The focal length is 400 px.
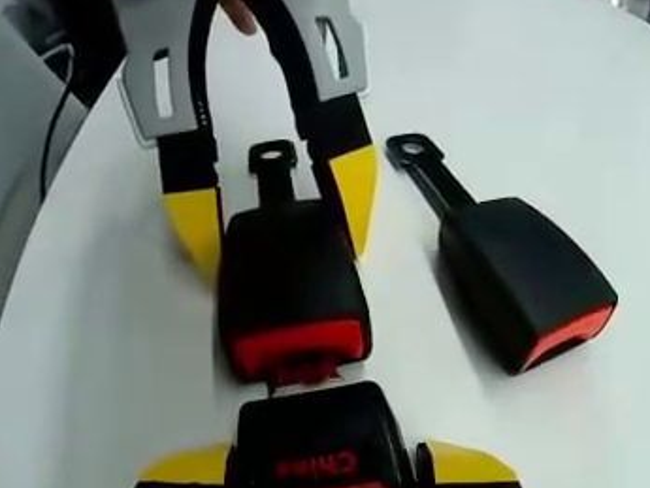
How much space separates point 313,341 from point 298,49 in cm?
11.4

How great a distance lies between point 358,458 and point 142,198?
0.636 ft

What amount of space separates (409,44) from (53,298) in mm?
402

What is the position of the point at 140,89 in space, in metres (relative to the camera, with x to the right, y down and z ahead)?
(-0.070, -0.061, 0.134)

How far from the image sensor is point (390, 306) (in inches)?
6.43

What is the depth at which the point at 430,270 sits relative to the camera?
17.5cm

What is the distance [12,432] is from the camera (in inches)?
4.77

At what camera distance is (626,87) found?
13.86 inches

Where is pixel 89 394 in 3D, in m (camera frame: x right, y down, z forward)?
(-0.098, 0.061, 0.137)

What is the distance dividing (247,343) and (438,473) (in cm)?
7.1

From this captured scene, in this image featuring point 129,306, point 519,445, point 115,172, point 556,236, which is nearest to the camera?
point 519,445

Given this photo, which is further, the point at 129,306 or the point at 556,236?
the point at 129,306

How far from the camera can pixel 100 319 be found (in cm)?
16.3

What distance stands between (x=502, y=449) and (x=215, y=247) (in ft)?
0.45

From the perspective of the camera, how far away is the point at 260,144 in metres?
0.23

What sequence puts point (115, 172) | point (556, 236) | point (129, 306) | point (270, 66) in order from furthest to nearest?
point (270, 66) → point (115, 172) → point (129, 306) → point (556, 236)

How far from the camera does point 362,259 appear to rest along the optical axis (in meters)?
0.18

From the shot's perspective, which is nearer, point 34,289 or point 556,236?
point 556,236

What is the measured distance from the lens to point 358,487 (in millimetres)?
93

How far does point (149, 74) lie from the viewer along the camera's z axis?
13.3 cm

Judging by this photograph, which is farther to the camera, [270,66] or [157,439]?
[270,66]

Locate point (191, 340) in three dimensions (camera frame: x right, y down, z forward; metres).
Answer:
(-0.055, 0.039, 0.155)

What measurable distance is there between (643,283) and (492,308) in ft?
0.36
